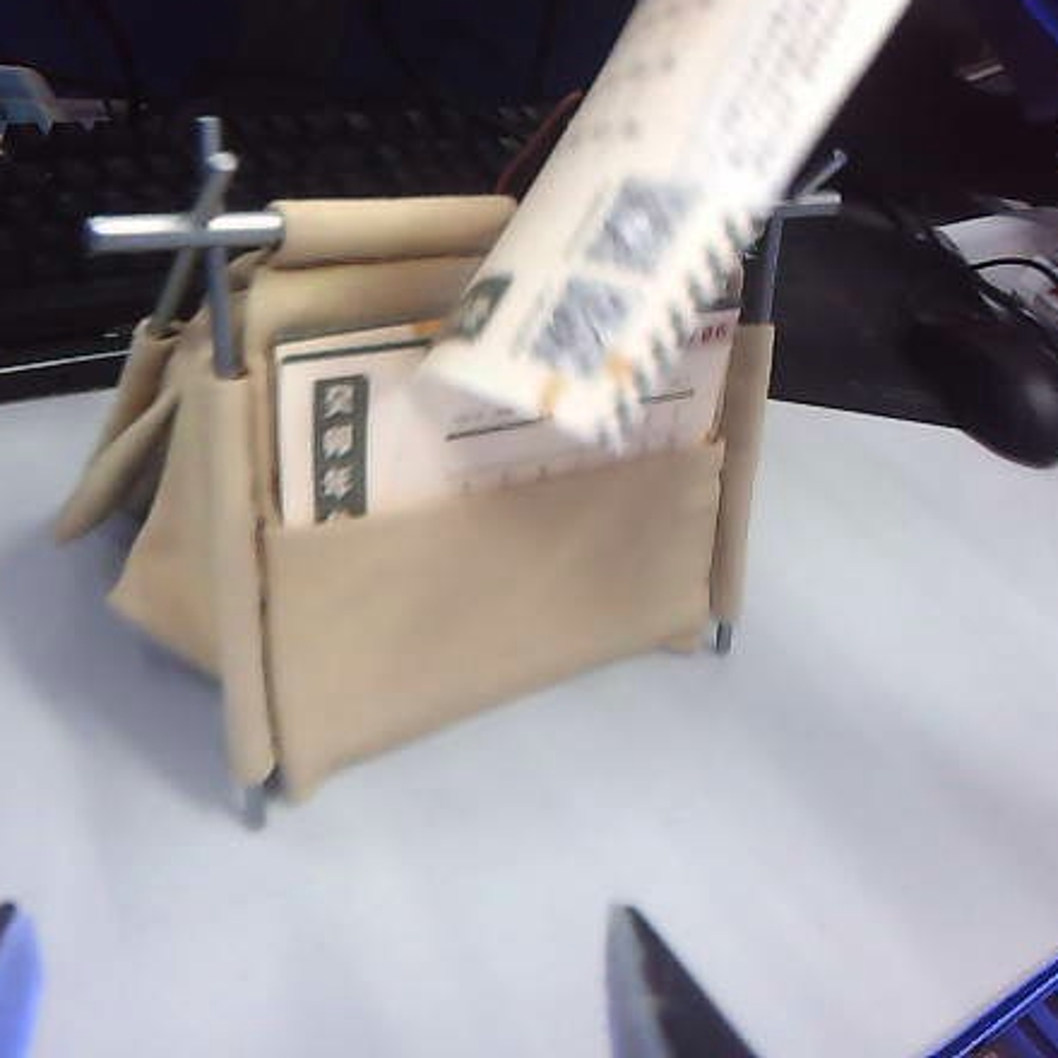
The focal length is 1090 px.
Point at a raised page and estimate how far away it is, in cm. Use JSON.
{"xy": [715, 143], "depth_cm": 21.4}
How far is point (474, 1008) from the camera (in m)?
0.27
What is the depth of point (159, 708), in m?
0.32
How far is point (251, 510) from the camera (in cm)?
26.0
